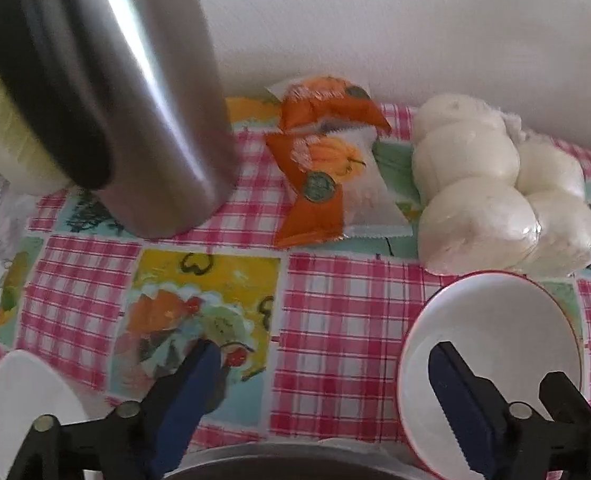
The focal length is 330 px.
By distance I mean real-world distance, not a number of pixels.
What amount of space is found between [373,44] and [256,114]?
136 millimetres

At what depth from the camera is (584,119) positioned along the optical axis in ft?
0.858

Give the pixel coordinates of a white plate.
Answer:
(32, 401)

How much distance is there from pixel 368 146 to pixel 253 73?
17.4 cm

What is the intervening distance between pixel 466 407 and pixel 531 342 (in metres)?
0.104

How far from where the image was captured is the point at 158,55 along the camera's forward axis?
0.439 ft

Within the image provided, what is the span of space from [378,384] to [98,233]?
0.254 metres

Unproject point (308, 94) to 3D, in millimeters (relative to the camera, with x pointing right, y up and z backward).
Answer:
(9, 117, -241)

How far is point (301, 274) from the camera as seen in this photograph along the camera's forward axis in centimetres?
21.8

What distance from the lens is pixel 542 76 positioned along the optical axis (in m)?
0.242

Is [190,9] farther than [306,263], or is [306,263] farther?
[306,263]

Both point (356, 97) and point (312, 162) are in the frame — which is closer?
point (312, 162)

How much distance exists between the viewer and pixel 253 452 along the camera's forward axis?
0.125 meters

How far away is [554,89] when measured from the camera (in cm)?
24.9

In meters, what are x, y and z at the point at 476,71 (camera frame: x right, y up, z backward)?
(0.184, 0.181, -0.267)

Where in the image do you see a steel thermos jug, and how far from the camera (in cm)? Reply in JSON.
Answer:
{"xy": [116, 63], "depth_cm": 12.0}

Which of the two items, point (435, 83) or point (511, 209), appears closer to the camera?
point (511, 209)

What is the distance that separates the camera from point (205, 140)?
0.660 ft

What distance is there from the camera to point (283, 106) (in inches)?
9.64
